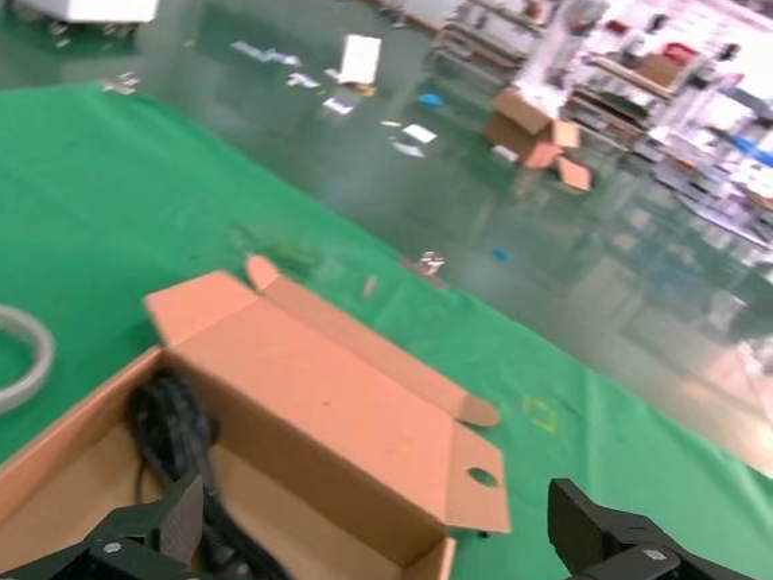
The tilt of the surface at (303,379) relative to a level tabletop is 16°.
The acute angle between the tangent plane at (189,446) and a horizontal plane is 24°.
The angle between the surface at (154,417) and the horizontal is 66°.
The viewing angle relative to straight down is 58°.
